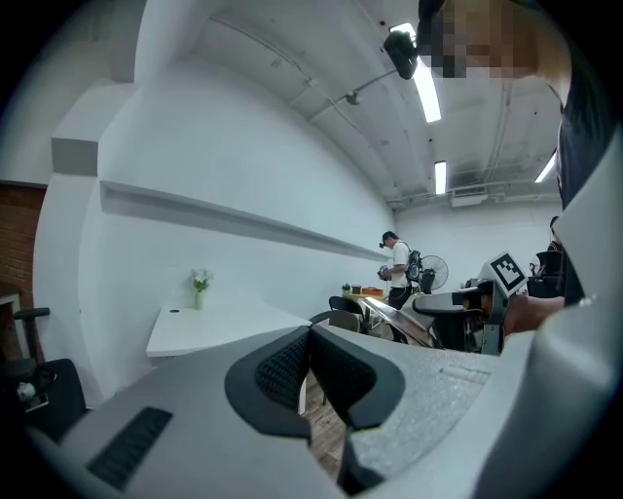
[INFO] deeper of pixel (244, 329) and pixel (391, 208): pixel (391, 208)
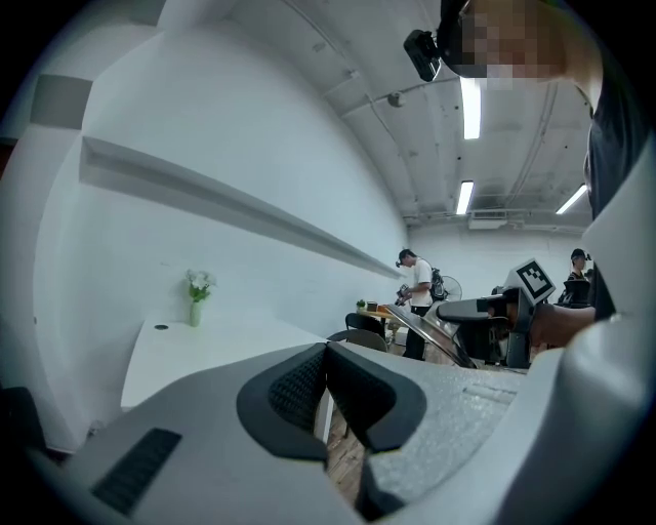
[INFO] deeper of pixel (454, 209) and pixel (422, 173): pixel (454, 209)
